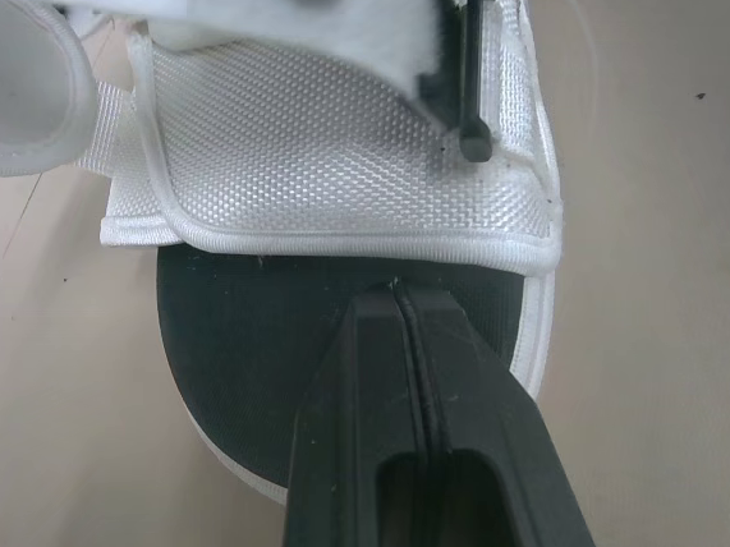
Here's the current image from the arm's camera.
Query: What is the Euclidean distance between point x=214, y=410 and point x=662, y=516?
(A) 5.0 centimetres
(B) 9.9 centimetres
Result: (B)
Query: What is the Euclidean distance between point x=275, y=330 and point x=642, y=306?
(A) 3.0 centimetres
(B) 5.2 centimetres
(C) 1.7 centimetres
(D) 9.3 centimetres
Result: (D)
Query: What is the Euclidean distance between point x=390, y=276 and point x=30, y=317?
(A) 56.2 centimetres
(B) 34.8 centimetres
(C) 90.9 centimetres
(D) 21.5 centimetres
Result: (D)
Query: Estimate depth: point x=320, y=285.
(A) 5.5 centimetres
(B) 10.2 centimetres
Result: (B)
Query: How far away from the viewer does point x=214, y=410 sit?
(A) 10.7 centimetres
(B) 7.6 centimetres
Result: (A)
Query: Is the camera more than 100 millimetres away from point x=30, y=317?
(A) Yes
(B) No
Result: (A)
